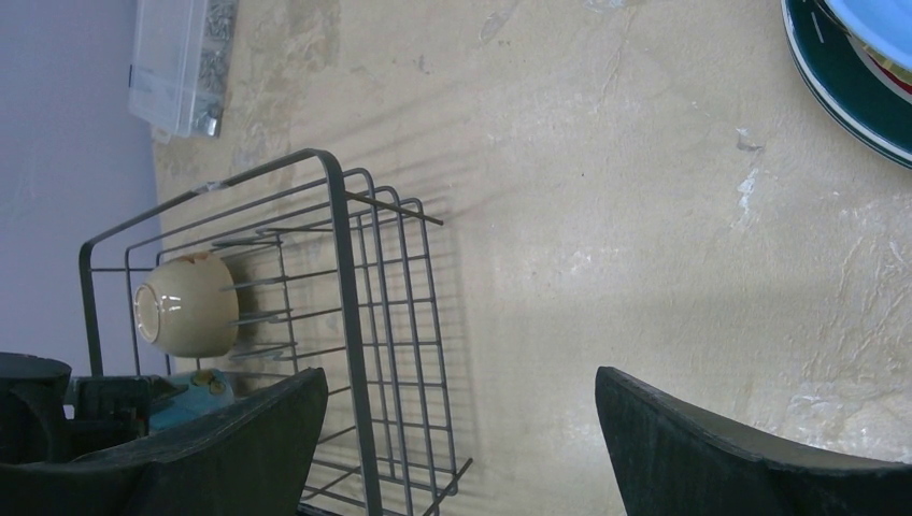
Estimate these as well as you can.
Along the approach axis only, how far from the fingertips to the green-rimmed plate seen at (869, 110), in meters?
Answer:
about 0.084 meters
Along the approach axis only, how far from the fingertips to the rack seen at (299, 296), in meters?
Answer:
about 0.232 meters
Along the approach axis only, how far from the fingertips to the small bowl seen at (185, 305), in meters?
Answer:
about 0.222 meters
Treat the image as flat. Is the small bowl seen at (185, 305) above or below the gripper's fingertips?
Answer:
above
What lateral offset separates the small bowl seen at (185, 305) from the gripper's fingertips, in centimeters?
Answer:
left by 26.2 centimeters
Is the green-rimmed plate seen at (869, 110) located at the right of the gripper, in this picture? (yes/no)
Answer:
yes
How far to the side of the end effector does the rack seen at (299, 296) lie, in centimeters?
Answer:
left by 15.4 centimeters
